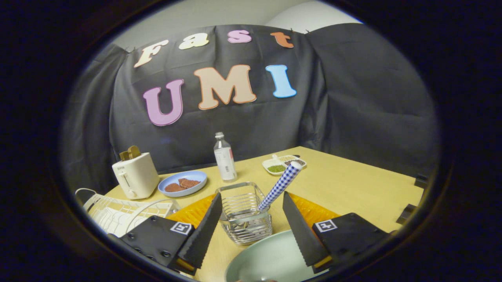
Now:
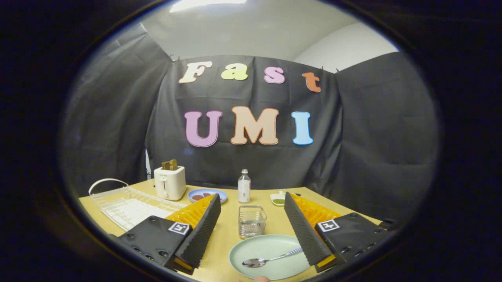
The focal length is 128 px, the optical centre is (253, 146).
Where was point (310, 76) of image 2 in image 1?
[279, 35]
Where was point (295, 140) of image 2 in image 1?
[275, 93]
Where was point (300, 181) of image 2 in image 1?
[293, 138]
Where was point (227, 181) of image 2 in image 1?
[208, 158]
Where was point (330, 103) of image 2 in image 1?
[306, 58]
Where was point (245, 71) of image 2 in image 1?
[206, 37]
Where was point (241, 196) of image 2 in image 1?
[224, 172]
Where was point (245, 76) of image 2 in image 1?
[206, 41]
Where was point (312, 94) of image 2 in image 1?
[285, 49]
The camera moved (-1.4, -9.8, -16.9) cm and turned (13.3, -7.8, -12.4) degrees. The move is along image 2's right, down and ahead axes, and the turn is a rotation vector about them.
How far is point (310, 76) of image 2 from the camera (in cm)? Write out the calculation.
Same point in image 1: (279, 35)
Lens distortion: too large to triangulate
Estimated depth ≈ 107.6 cm
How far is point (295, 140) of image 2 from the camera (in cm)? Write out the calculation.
Same point in image 1: (275, 93)
Lens distortion: too large to triangulate
Estimated depth ≈ 100.4 cm
